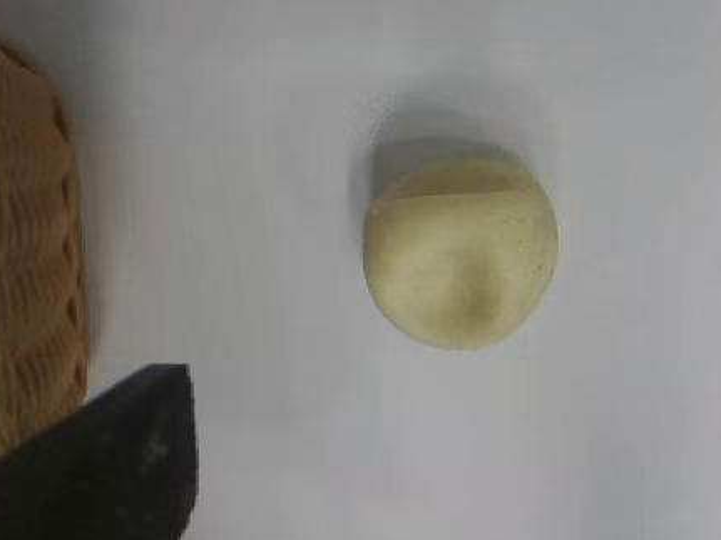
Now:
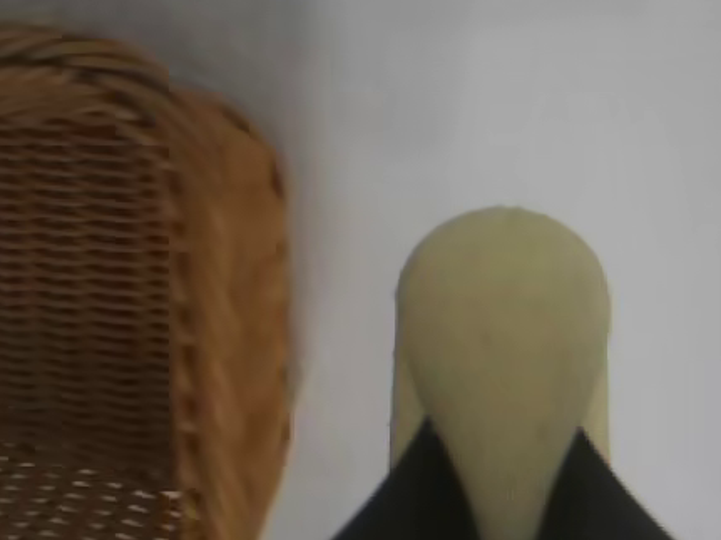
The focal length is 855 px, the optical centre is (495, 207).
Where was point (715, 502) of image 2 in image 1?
[518, 410]
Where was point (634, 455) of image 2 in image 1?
[444, 373]
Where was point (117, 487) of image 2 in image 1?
out of view
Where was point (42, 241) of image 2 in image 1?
out of view
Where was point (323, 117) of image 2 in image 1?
[119, 58]
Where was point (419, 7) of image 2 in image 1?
out of view
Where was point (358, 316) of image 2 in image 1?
[168, 258]
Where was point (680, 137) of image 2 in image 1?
[467, 68]
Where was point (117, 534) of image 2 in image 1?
out of view
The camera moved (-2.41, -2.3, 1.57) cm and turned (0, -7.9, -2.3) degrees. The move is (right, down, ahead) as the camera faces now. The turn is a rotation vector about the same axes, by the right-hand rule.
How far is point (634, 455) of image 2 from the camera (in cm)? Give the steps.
Match in image 1: (444, 373)
Lens distortion: small
Corrected for the turn = (444, 373) rotated by (0, 7.9, 2.3) degrees = (555, 373)
Parallax in y = 373 − 455 = -82 px
Pixels from centre = 373 − 207 = 166 px
Depth = (focal length × move down − pixels from centre × move ahead) / parallax = (855 × (-2.3) − 166 × 1.57) / (-82) = (-1966.5 − 260.62) / (-82) = -2227.12 / (-82) = 27.2 cm
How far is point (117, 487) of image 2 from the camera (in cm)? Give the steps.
Match in image 1: out of view, so can't triangulate
Estimated depth ≈ 30.5 cm
